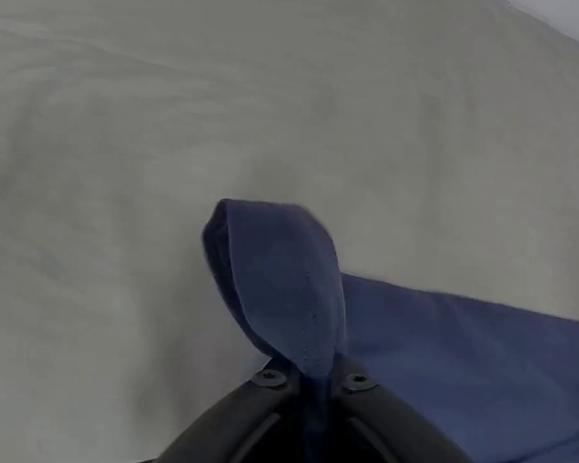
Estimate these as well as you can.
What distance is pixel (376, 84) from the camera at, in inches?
14.6
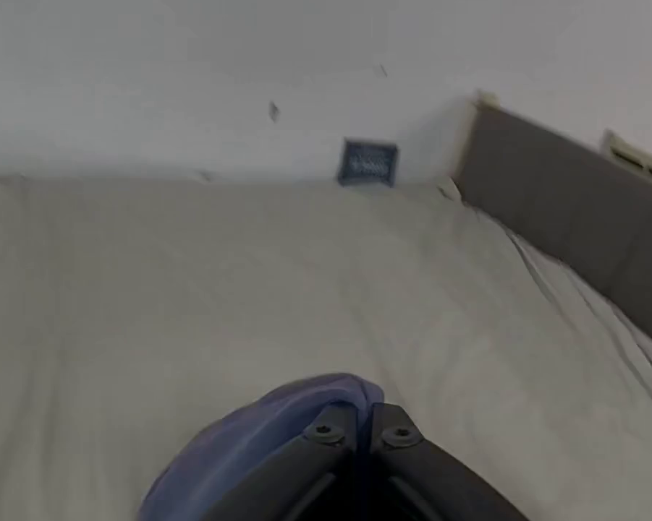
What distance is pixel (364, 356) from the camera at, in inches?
22.3
